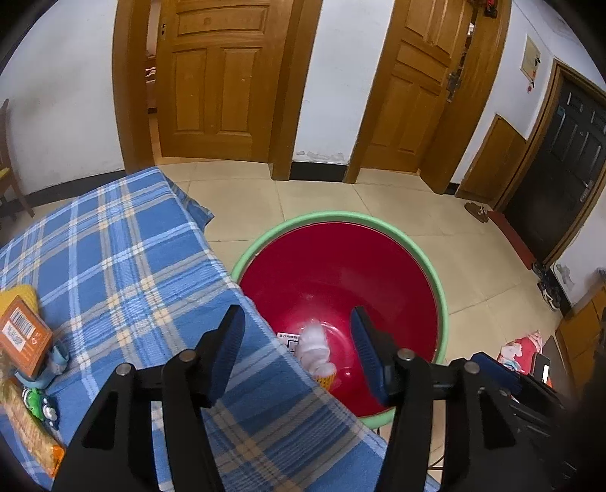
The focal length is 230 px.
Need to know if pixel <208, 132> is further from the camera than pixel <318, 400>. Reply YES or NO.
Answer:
YES
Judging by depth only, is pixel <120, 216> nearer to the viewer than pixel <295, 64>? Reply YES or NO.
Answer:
YES
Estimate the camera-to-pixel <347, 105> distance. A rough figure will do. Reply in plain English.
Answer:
The camera is 104 cm from pixel <347, 105>.
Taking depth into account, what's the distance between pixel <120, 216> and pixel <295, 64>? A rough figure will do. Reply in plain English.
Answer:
They're about 105 cm apart.
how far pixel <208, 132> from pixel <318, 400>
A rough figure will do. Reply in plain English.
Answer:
Straight line: 153 cm.
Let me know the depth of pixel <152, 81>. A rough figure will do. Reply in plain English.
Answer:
96 cm or so.
